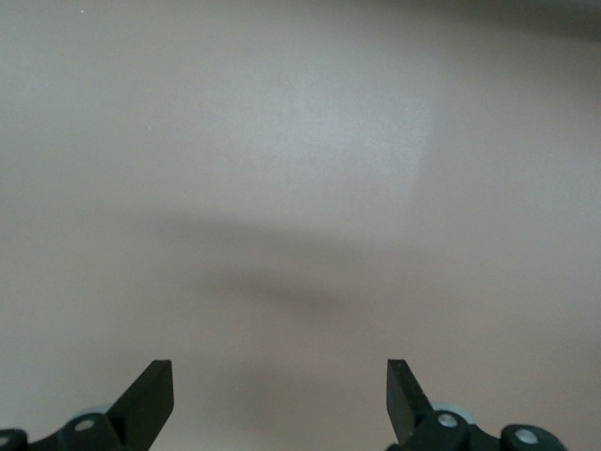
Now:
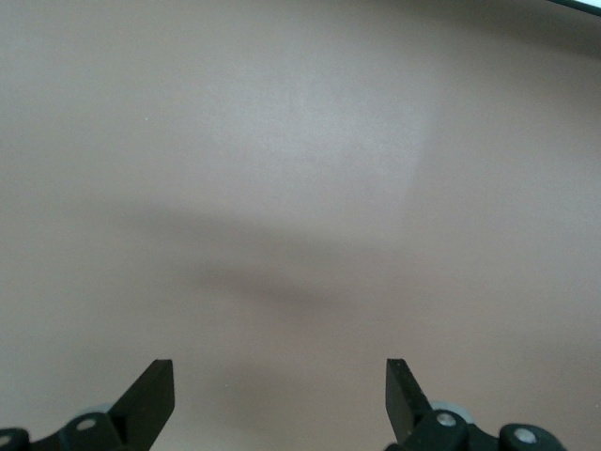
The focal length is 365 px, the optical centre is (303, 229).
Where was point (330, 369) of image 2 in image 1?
[339, 371]
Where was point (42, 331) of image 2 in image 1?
[58, 336]
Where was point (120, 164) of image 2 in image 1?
[126, 173]
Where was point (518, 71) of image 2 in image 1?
[524, 62]
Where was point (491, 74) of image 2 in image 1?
[495, 67]
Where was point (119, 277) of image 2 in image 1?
[129, 283]
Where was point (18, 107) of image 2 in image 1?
[29, 121]
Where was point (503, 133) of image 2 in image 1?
[510, 127]
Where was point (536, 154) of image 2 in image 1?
[545, 147]
